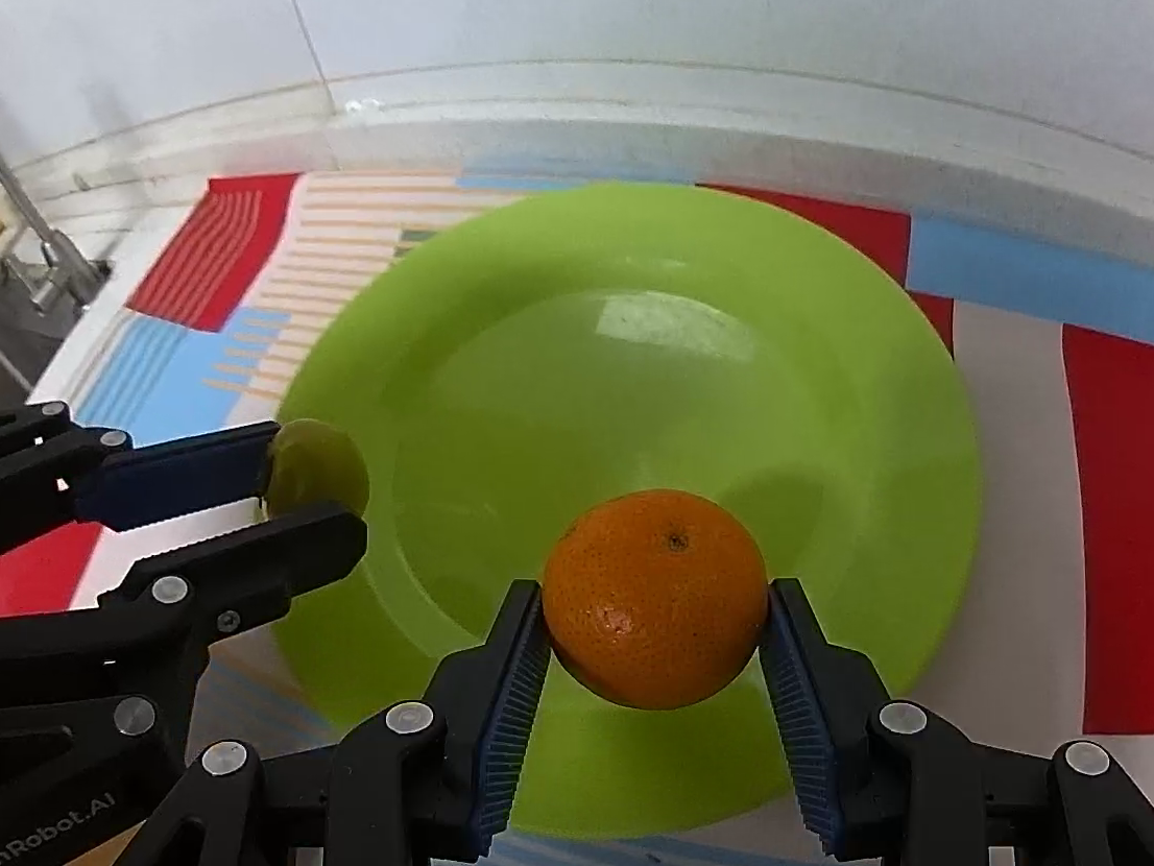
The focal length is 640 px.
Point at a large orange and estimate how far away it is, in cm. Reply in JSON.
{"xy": [653, 588], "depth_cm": 10.0}
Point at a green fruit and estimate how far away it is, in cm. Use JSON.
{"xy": [317, 461], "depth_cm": 13.3}
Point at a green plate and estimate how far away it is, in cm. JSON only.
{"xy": [567, 353], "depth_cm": 21.1}
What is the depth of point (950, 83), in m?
0.192
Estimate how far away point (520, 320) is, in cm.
21.8
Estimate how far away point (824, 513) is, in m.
0.171
